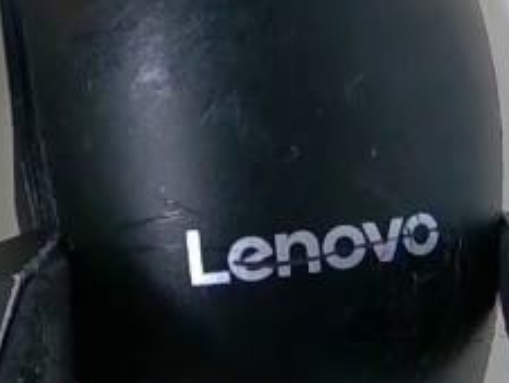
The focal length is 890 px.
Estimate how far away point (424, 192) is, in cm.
8.9
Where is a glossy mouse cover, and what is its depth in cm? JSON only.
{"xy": [248, 52], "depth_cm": 8.9}
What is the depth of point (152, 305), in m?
0.09
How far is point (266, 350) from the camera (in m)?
0.09
